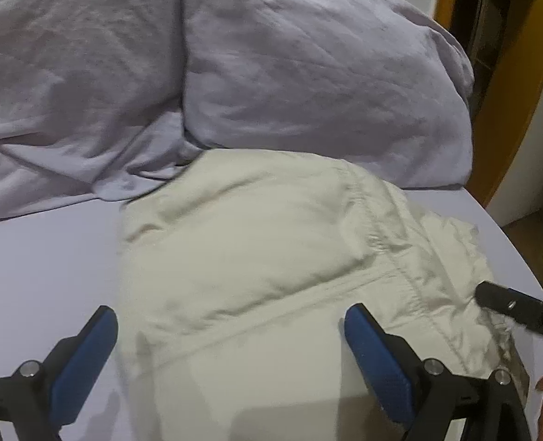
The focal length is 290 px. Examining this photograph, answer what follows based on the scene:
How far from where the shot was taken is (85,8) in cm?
19.4

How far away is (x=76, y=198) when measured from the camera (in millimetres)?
294

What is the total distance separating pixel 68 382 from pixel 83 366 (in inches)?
0.42

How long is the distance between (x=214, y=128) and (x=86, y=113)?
160 millimetres

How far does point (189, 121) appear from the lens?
1.150 feet

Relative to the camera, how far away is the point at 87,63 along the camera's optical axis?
0.751 ft

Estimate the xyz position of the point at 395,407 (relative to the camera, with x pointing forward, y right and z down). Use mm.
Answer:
(66, 39, 54)

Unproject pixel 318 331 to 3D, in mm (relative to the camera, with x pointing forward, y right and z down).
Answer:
(112, 21, 46)

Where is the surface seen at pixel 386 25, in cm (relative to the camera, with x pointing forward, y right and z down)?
(30.7, 17.2, -27.1)

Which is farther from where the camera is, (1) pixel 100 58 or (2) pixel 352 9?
(2) pixel 352 9

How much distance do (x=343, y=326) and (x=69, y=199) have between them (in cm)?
33.7

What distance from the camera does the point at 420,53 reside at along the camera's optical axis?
33.9 centimetres

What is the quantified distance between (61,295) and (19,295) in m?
0.047

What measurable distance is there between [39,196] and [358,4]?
1.578 ft

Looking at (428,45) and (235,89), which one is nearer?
(235,89)

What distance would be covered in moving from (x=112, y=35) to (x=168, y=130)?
0.483 feet

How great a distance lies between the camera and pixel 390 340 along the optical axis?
8.7cm

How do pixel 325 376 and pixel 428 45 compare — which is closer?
pixel 325 376

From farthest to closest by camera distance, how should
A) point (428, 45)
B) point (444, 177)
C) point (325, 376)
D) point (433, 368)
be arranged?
point (444, 177), point (428, 45), point (325, 376), point (433, 368)

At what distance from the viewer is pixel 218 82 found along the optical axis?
1.025 ft

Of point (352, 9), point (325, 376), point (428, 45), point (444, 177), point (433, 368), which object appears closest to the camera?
point (433, 368)

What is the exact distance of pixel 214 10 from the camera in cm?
26.6

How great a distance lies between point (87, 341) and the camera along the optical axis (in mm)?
73
